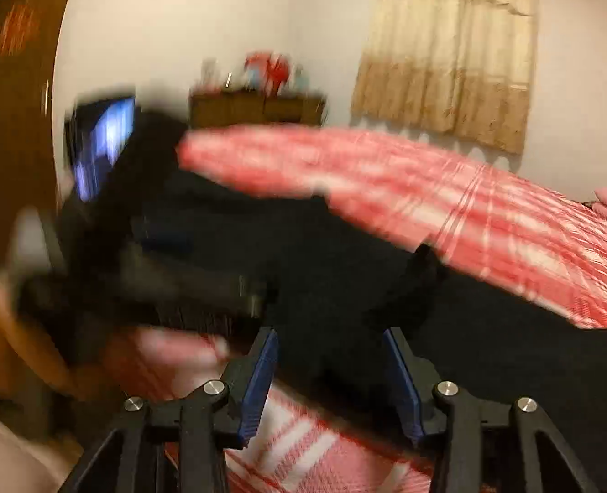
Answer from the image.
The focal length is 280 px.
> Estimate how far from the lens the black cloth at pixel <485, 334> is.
15.1 cm
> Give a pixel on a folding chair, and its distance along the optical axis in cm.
no folding chair in view
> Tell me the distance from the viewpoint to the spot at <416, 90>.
194.0 cm
